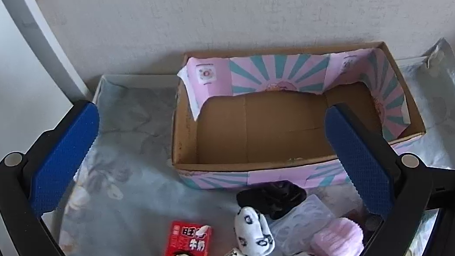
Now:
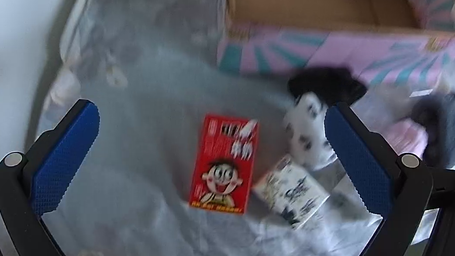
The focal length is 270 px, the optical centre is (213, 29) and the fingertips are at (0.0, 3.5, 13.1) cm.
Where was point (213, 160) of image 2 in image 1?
[177, 251]
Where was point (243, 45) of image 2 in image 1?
[191, 178]
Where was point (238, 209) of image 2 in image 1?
out of view
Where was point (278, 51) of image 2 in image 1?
[219, 179]
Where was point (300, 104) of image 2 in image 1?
[240, 214]
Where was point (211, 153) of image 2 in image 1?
[175, 246]
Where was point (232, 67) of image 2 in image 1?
[194, 186]
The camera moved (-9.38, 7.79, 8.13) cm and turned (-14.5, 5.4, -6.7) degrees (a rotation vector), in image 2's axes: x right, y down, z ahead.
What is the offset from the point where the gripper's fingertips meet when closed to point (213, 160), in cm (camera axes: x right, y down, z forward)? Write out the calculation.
In image 1: (177, 251)
Lens distortion: too large to triangulate
Depth ≈ 20.7 cm
Right of the camera ≈ 0.0 cm
Down from the camera ≈ 11.0 cm
From the fingertips = (right, down, depth) − fingertips = (0.0, 11.0, 20.7) − (0.0, 3.5, 13.1) = (0.0, 7.5, 7.6) cm
Between the fingers? no
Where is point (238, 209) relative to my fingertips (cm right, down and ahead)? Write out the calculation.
In image 1: out of view, so can't triangulate
Depth ≈ 18.2 cm
Right of the camera ≈ 2.0 cm
Down from the camera ≈ 14.7 cm
From the fingertips = (right, down, depth) − fingertips = (2.0, 14.7, 18.2) − (0.0, 3.5, 13.1) = (2.0, 11.2, 5.1) cm
Between the fingers? no
